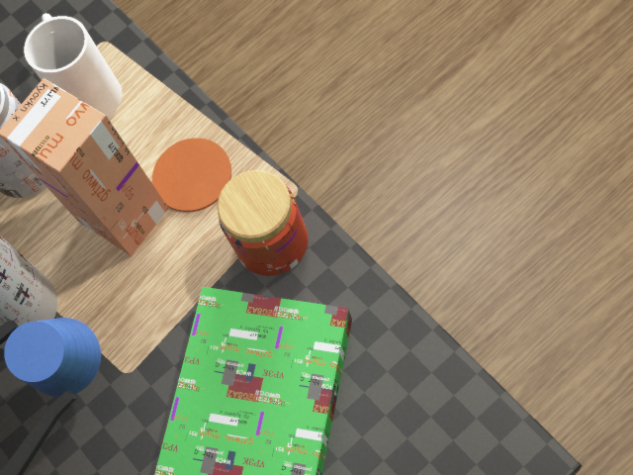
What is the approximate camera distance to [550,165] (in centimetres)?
202.1

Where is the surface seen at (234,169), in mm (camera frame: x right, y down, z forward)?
(-87, -72, 1051)

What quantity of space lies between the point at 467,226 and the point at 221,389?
1.154 meters

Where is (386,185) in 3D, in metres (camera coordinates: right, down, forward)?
(0.145, -0.108, 2.057)

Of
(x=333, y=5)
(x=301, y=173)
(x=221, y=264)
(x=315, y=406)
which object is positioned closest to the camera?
(x=315, y=406)

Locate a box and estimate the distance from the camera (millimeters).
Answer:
(85, 165), 876 millimeters

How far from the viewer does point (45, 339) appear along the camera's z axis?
83.2cm

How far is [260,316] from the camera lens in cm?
94.6

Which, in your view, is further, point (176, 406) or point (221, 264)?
point (221, 264)

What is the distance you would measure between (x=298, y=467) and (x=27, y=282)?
1.031ft

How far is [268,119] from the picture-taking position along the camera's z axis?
2.158 metres

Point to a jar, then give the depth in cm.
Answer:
(262, 223), 91.1 cm

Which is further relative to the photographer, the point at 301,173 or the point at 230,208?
the point at 301,173

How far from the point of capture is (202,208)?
3.399ft

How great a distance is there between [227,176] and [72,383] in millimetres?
285

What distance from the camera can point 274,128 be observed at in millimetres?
2147

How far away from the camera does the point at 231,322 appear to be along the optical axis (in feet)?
3.111

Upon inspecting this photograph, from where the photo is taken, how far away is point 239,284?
3.282ft

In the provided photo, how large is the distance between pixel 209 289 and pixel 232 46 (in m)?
1.371
